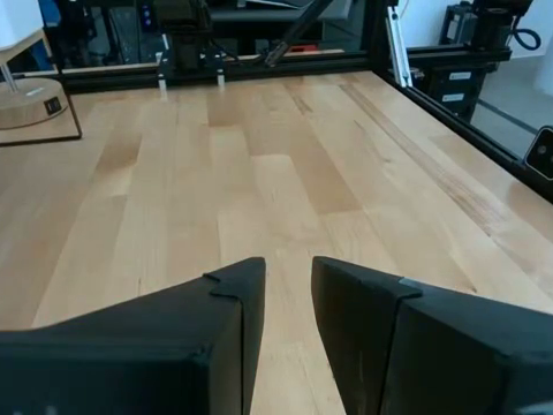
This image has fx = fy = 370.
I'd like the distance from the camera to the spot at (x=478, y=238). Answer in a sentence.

That's 35.6 cm.

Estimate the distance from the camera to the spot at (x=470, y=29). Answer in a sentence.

Its depth is about 81.6 cm.

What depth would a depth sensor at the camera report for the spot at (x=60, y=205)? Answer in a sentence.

I'd say 39.4 cm.

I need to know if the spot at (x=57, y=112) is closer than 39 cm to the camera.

no

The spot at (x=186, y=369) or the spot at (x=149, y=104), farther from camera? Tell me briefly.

Farther: the spot at (x=149, y=104)

